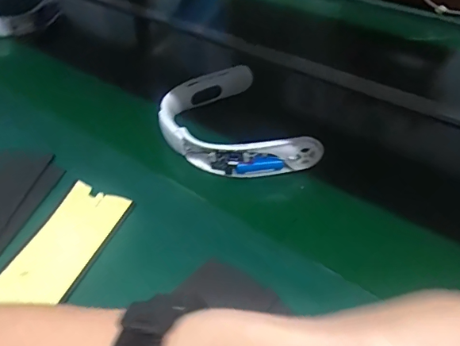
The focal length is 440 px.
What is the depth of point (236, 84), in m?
0.601
